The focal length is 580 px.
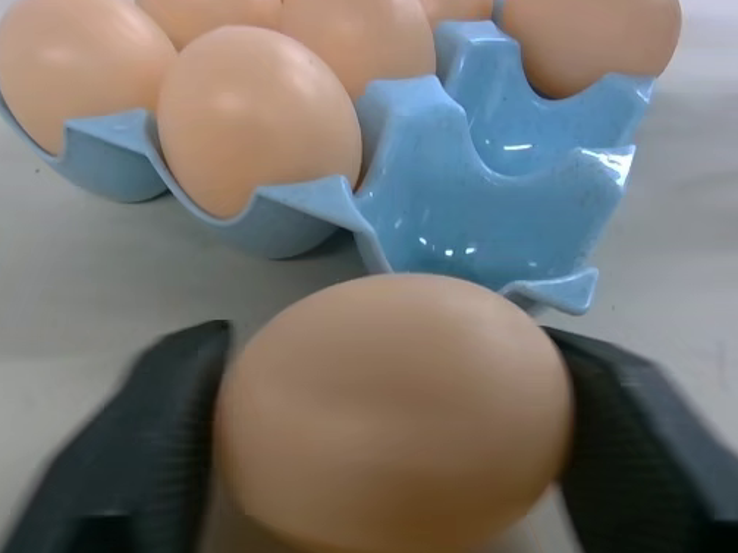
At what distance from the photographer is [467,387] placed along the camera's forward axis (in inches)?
2.79

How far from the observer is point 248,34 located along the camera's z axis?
10.2 cm

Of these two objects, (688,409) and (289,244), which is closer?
(688,409)

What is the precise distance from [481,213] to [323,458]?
2.75 inches

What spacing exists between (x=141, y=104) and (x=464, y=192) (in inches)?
2.66

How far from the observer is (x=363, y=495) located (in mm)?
67

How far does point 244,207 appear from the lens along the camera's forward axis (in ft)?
0.339

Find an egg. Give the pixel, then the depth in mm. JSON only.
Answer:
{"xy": [392, 414], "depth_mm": 69}

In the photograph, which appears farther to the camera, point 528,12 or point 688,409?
point 528,12

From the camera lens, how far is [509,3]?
6.67 inches

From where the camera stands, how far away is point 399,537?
0.068 m

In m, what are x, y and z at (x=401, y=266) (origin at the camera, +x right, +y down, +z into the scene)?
(0.006, -0.002, 0.119)

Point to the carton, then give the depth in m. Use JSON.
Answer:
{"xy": [495, 201], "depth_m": 0.120}

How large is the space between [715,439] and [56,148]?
0.404 ft

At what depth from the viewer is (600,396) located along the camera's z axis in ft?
0.251

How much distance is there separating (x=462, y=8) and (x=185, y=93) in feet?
0.317

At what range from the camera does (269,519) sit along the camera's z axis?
7.0 centimetres

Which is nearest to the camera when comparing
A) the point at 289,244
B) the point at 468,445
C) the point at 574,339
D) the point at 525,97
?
the point at 468,445

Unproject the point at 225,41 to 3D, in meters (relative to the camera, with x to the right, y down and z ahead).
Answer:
(-0.025, -0.040, 0.099)
